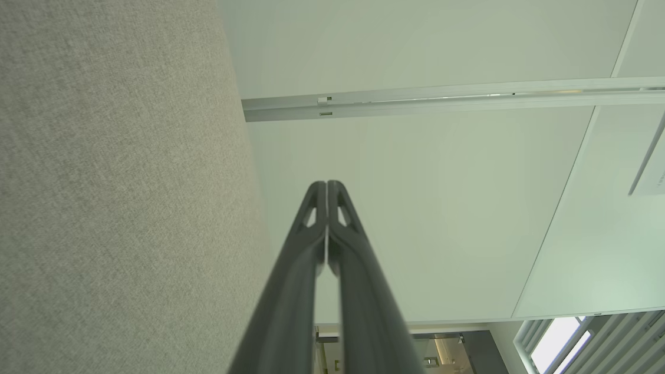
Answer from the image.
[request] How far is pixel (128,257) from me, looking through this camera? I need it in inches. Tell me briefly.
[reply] I'd say 7.4 inches.
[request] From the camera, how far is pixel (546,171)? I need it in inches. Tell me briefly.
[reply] The camera is 34.9 inches from pixel (546,171).
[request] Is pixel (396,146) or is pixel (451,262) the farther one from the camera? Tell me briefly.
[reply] I'd go with pixel (451,262).
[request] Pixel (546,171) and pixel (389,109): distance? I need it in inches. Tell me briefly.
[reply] My estimate is 20.8 inches.
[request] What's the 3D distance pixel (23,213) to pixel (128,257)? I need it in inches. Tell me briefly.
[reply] That's roughly 2.9 inches.
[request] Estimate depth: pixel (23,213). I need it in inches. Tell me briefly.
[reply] It's about 4.9 inches away.
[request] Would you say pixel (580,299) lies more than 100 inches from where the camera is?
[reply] No.
